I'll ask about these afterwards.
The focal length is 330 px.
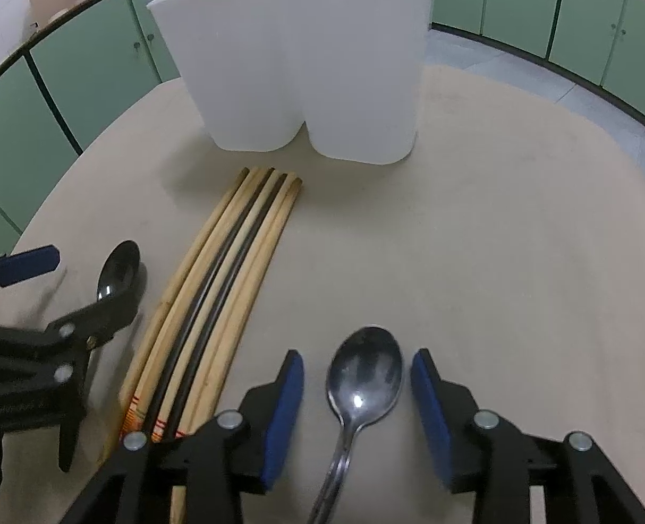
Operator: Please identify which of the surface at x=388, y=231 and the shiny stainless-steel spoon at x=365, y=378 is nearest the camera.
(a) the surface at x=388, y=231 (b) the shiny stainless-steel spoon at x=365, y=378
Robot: (b) the shiny stainless-steel spoon at x=365, y=378
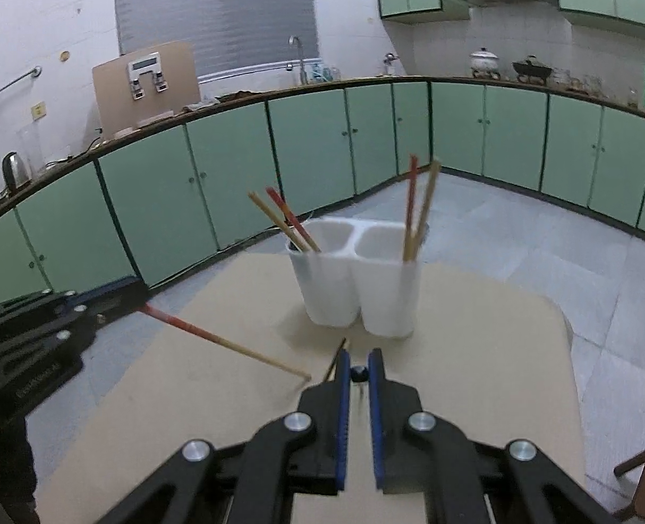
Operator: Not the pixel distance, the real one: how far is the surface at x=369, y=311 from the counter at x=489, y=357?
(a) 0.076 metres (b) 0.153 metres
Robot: (b) 0.153 metres
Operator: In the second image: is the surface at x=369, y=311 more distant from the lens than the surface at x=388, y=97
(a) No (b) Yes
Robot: (a) No
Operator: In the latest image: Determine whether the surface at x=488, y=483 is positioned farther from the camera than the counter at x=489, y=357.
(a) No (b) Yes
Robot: (a) No
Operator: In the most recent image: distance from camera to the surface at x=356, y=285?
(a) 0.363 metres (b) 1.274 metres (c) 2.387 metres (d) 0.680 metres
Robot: (a) 0.363 metres
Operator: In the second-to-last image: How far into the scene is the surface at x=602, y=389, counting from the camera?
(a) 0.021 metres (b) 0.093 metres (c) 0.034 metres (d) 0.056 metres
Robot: (b) 0.093 metres
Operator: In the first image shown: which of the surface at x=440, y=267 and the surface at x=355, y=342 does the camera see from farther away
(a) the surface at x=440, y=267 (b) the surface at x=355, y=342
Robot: (a) the surface at x=440, y=267
